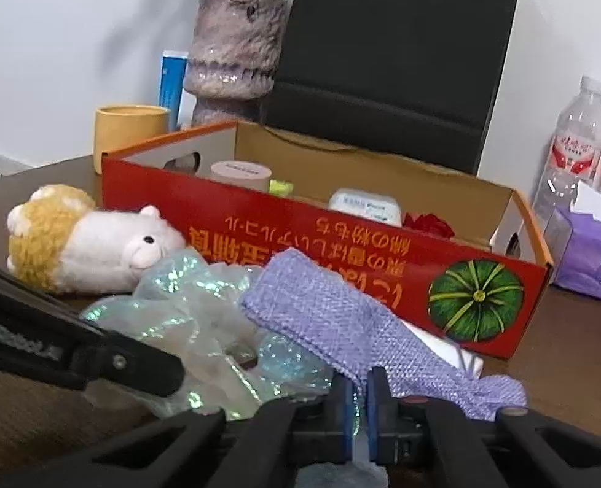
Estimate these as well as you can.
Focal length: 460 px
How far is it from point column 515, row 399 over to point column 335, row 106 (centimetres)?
40.1 centimetres
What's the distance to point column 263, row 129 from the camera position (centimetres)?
51.3 centimetres
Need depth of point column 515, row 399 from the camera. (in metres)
0.170 metres
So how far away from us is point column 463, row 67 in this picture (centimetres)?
42.5 centimetres
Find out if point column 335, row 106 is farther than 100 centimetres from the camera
no
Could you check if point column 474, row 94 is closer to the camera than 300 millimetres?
no
